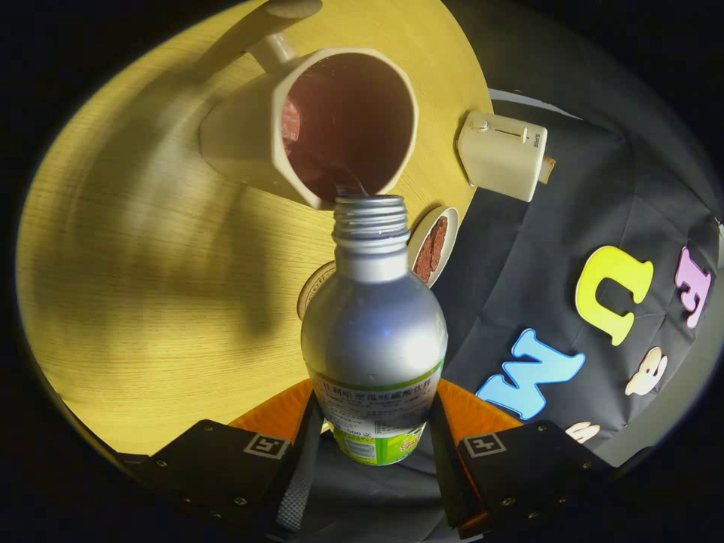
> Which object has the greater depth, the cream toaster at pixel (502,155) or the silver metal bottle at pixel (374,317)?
the cream toaster
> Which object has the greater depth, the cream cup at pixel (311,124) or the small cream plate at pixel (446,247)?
the small cream plate
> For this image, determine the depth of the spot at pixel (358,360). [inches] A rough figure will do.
It's roughly 3 inches from the lens.
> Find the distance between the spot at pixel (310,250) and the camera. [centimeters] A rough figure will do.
Somewhere near 27 centimeters.
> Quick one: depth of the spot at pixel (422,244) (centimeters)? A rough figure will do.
I'd estimate 41 centimeters.
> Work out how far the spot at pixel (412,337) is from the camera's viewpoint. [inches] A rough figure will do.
I'd say 3 inches.
